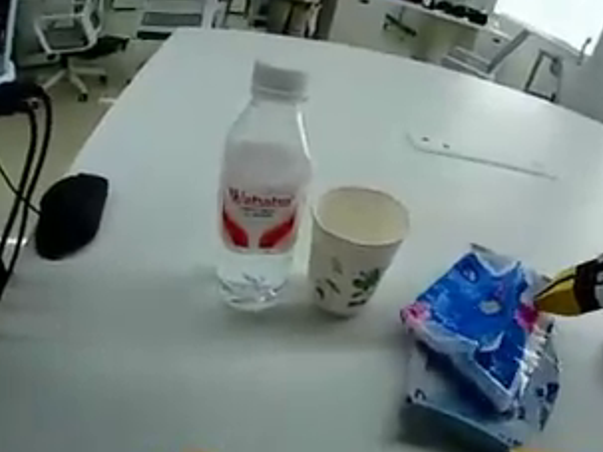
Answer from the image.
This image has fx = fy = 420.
If sunlight bounced off a mirror at the black mouse and landed on the thin white strip, which way in the frame would the reflected light travel, left or right? right
Would a hand coming straight in from the left edge of the frame pass the thin white strip's horizontal position before reaching the cup's? no
If this photo were flipped upside down, would the cup appear above the thin white strip? yes
To crop the black mouse out of this picture while leaving the cup in, which edge, left or right, should the crop come from? left
A shout from the camera bounces off each object. Which of the black mouse or the thin white strip sends its echo back slower? the thin white strip
